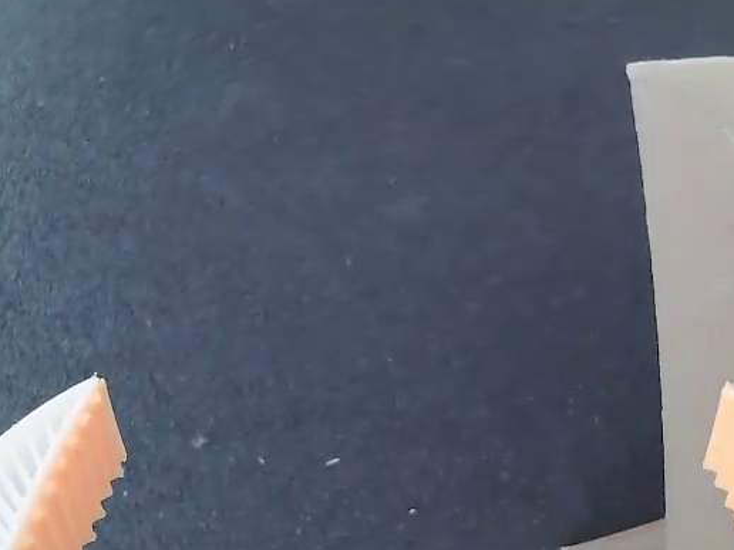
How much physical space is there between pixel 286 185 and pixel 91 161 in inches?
3.33

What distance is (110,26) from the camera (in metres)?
0.321

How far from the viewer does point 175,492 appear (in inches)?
10.59

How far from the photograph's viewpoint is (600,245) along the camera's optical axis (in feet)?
0.975

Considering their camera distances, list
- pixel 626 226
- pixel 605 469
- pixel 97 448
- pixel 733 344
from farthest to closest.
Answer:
pixel 626 226, pixel 605 469, pixel 733 344, pixel 97 448

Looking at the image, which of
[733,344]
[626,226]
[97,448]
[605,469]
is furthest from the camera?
[626,226]

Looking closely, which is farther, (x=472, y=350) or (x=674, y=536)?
(x=472, y=350)

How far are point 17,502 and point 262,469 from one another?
0.182m

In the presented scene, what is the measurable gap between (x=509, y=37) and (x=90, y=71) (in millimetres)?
185

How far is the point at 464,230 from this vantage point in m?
0.298

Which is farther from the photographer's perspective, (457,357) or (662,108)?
(457,357)

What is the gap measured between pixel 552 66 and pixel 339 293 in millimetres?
134

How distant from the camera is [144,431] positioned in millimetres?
275

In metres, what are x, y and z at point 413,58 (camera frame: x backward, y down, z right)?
(-0.318, -0.090, 0.019)

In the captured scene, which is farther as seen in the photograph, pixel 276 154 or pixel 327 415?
pixel 276 154

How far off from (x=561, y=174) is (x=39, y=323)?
8.56 inches

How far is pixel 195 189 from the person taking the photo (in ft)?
0.986

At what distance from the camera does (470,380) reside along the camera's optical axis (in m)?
0.282

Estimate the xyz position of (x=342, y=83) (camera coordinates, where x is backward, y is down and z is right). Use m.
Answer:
(-0.314, -0.078, -0.011)

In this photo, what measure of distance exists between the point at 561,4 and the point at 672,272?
19.8cm

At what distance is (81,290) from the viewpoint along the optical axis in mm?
289

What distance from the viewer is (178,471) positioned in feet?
0.890

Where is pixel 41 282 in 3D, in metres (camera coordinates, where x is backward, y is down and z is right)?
(-0.289, 0.003, -0.131)
